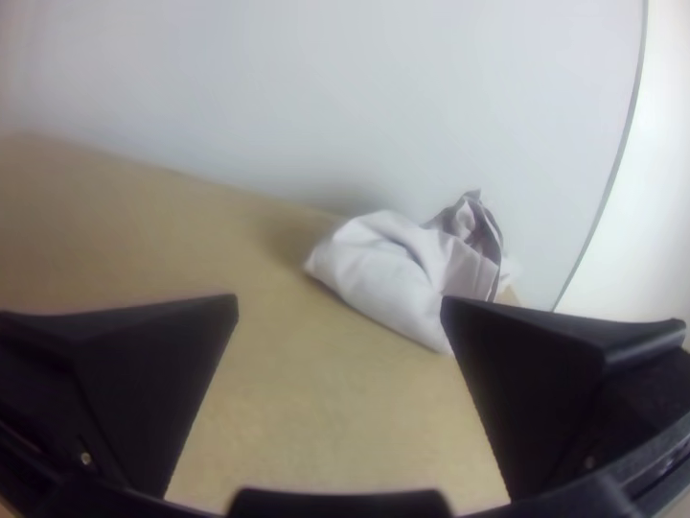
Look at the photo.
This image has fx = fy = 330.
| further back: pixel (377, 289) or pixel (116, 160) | Pixel (116, 160) |
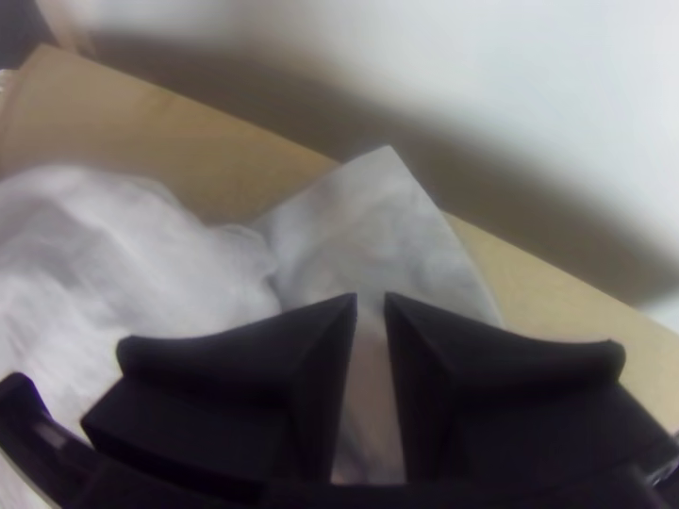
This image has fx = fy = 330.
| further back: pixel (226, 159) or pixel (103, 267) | Pixel (226, 159) |
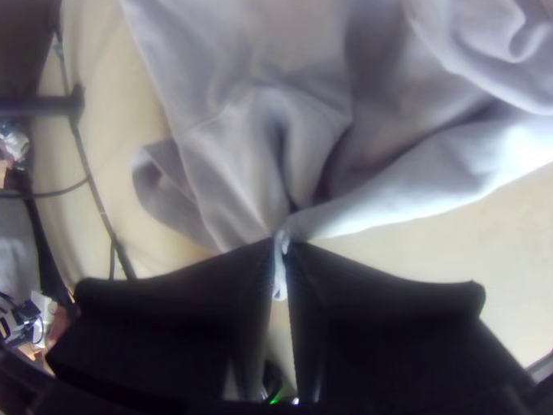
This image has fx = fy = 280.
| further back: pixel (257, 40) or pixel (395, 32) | Pixel (257, 40) |
